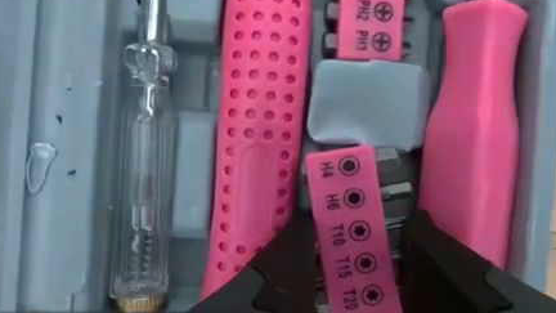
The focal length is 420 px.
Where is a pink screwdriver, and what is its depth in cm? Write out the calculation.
Location: (475, 126)
Opposite edges: (439, 89), (515, 96)
Apparent size = sqrt((515 - 439)^2 + (96 - 89)^2) = 76 px
True size ≈ 1.7 cm
Depth = focal length * true size / apparent size = 420 * 1.7 / 76 = 9.4 cm
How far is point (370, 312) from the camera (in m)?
0.096
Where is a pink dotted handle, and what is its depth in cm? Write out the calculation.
Location: (255, 102)
Opposite edges: (219, 107), (303, 114)
Apparent size = sqrt((303 - 219)^2 + (114 - 107)^2) = 84 px
True size ≈ 1.9 cm
Depth = focal length * true size / apparent size = 420 * 1.9 / 84 = 9.5 cm
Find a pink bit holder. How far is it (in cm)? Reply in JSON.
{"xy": [350, 249], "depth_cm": 9.6}
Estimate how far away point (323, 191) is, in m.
0.095
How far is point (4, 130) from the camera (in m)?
0.112
